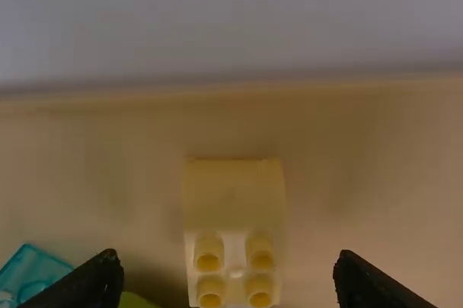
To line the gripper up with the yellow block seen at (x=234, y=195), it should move two millimetres right and twenty-one millimetres up.
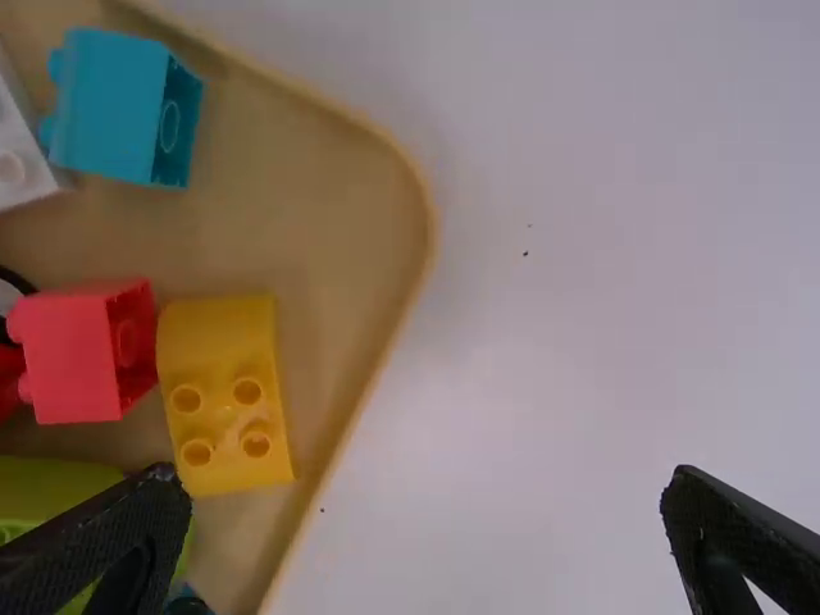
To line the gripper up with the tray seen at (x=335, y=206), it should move twenty-seven millimetres left and thirty-four millimetres up.
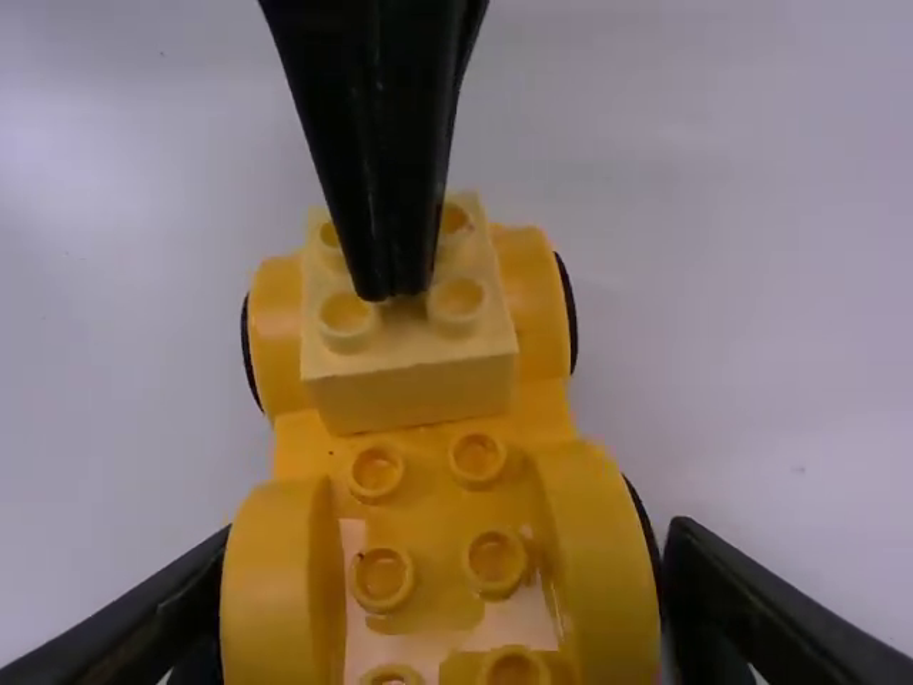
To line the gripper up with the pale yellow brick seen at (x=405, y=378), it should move nine millimetres left and thirty-two millimetres up.
